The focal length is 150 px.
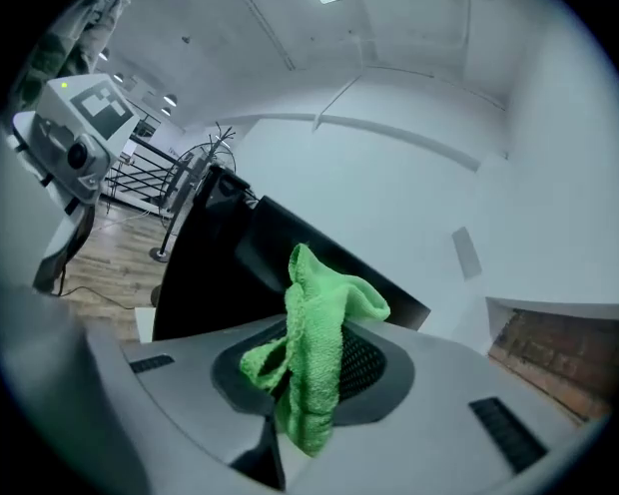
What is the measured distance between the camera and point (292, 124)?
1.234 metres

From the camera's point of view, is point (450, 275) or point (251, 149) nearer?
point (450, 275)

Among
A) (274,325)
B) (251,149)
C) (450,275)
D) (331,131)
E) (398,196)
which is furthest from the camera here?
(251,149)

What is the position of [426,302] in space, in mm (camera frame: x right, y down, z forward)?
(549, 266, 577)

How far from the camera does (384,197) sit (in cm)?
76.3

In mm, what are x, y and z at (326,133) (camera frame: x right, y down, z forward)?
(133, -920, 1030)

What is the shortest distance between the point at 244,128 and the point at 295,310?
2828mm

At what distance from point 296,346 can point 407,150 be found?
1.148 metres

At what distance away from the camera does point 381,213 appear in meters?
0.754

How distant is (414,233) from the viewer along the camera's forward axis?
666mm

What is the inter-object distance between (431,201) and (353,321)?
898mm

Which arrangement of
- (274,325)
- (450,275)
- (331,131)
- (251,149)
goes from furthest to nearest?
(251,149), (331,131), (450,275), (274,325)

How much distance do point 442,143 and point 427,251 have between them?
69.9 cm

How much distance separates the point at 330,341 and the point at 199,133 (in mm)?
5155

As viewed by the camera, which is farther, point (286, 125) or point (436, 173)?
point (286, 125)

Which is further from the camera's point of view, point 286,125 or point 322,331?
point 286,125

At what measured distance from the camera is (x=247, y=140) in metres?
1.492

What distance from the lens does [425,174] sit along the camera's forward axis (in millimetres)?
685

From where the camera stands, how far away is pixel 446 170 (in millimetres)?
634

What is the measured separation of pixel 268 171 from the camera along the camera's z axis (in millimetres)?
1184

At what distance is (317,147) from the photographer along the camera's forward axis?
1.029 metres

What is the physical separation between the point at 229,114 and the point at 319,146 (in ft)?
8.167

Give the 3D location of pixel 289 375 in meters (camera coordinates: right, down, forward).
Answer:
(-0.013, 0.075, 0.073)
